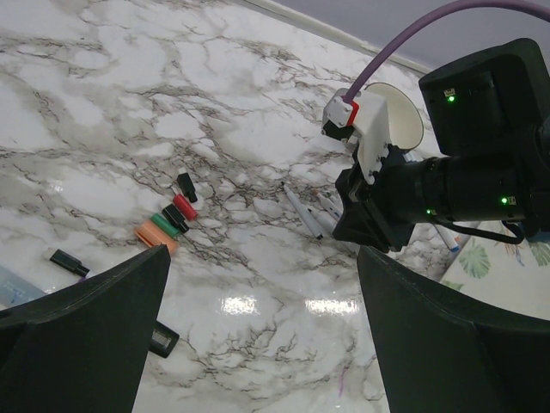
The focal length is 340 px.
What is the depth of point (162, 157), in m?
0.386
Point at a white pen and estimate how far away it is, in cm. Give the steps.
Position in the image: (306, 217)
Opposite edges: (283, 185), (321, 237)
Span in pixels = √((321 - 283)² + (237 - 185)²) = 64 px
Real span ≈ 8.2 cm
Depth = focal length × real span / span in pixels = 340 × 8.2 / 64 = 43.6 cm
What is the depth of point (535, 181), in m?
0.227
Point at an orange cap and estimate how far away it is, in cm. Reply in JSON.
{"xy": [148, 232], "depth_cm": 33.1}
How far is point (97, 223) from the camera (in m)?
0.334
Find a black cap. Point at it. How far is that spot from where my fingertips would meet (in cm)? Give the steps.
Where the fingertips would meet: at (262, 253), depth ≈ 14.9 cm
Black cap: at (186, 185), depth ≈ 37.3 cm
Forward = object depth - fingertip depth = 37.3 - 14.9 = 22.4 cm
Right of the fingertips ≈ -9.5 cm
Down from the fingertips ≈ -4.7 cm
Straight-line distance = √(forward² + right² + down²) = √(22.4² + (-9.5)² + (-4.7)²) = 24.8 cm
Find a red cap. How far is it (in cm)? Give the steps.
Position in the image: (182, 204)
Opposite edges: (175, 196), (194, 219)
Span in pixels = √((194 - 175)² + (219 - 196)²) = 30 px
Real span ≈ 3.3 cm
Depth = focal length × real span / span in pixels = 340 × 3.3 / 30 = 37.4 cm
